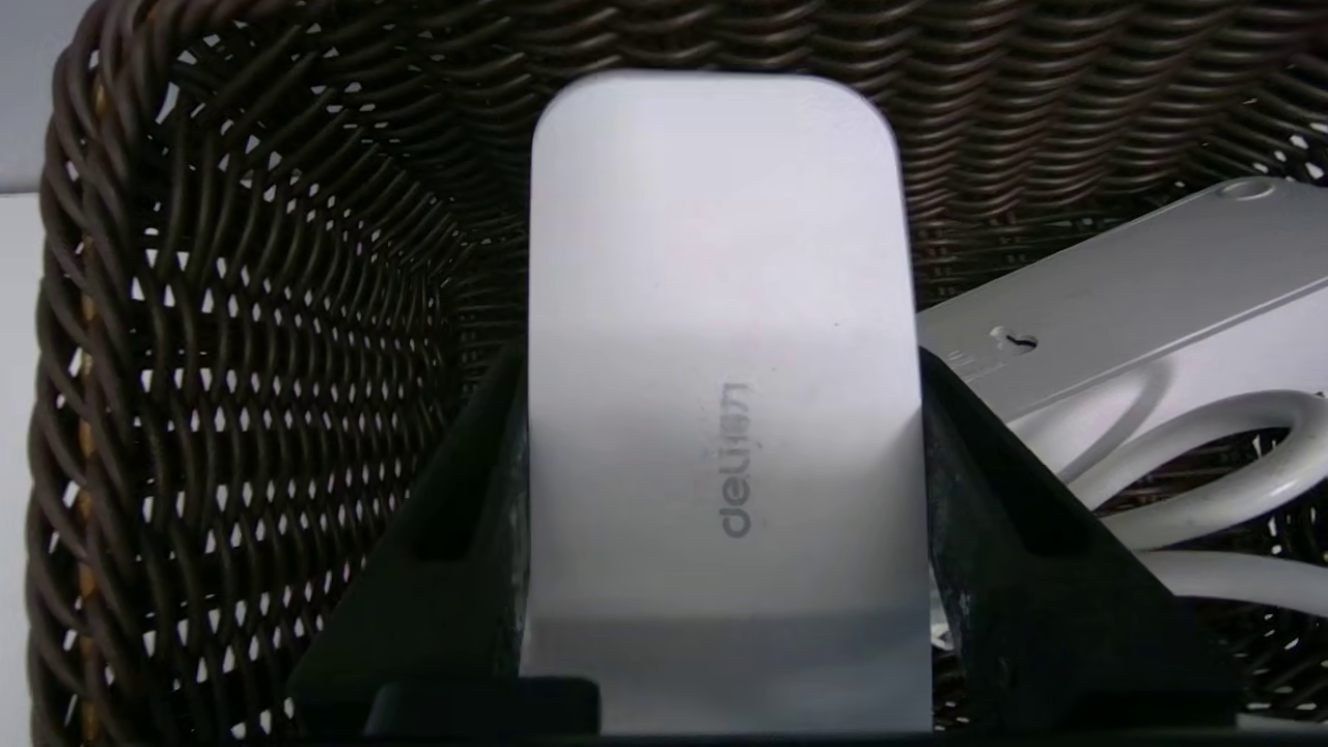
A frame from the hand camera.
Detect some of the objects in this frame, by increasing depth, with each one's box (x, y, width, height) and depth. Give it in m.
- white power strip: [918, 177, 410, 303]; 0.143 m
- brown wicker basket: [27, 0, 1301, 745]; 0.152 m

